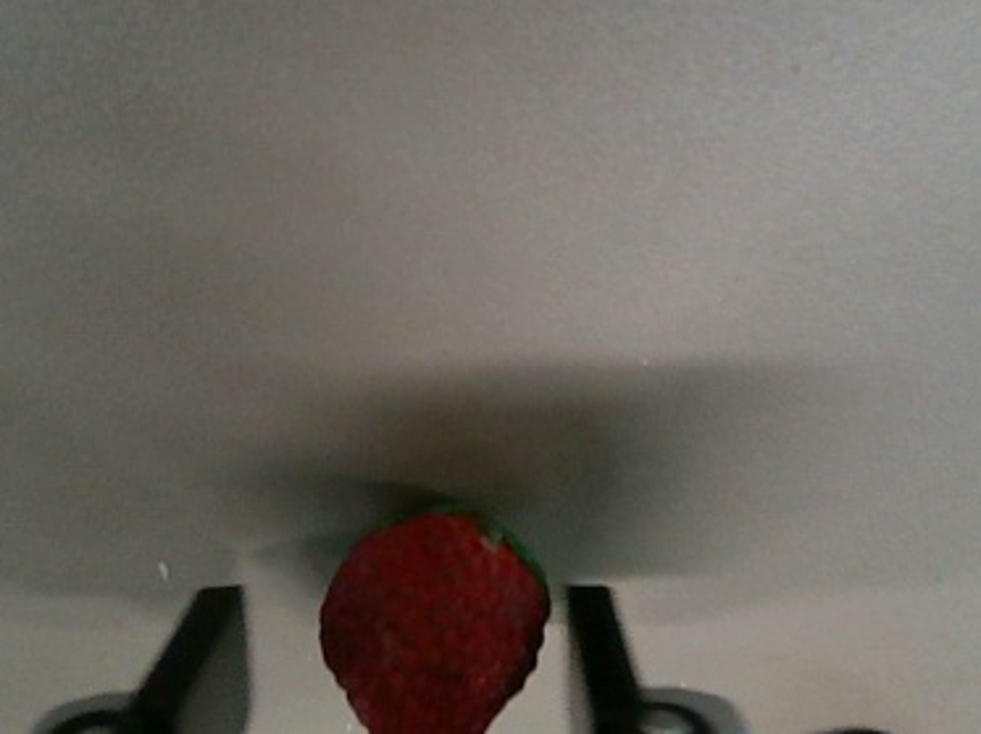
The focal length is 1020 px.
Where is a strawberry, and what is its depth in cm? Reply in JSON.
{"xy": [432, 614], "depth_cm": 13.3}
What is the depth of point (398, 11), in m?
0.109
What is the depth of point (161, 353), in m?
0.136
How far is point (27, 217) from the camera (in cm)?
12.4
